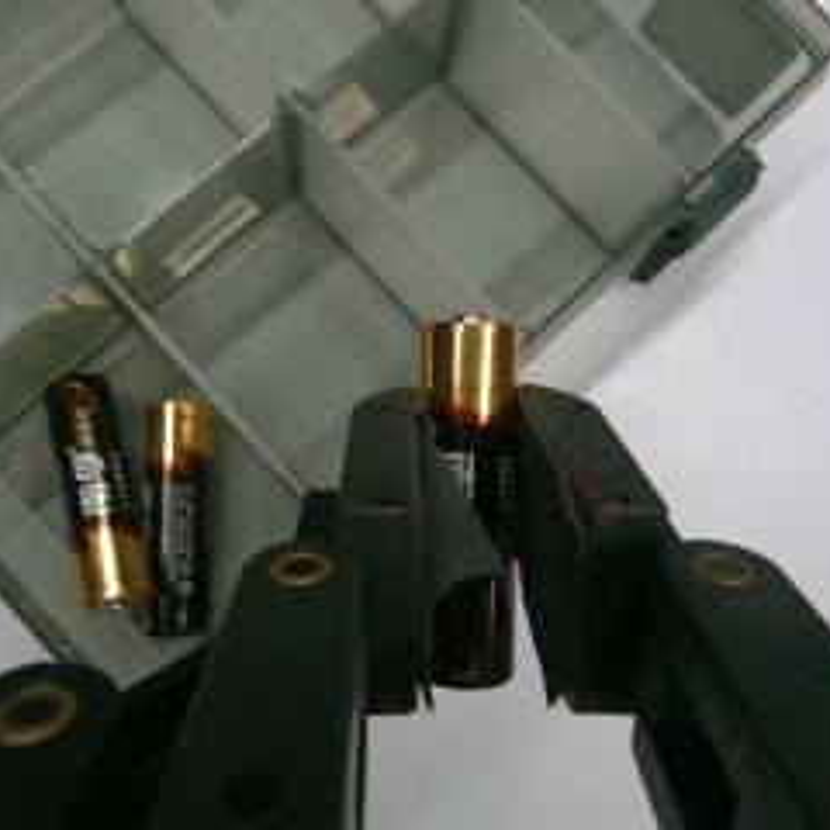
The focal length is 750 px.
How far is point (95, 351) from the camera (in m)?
0.17
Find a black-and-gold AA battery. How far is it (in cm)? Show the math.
Location: (468, 347)
Opposite edges: (472, 316), (472, 686)
Apparent size = 686 − 316 = 370 px
Actual size ≈ 4.5 cm
Depth = focal length × actual size / apparent size = 750 × 4.5 / 370 = 9.1 cm
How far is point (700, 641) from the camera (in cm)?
5.7
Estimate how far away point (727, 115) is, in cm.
18.8
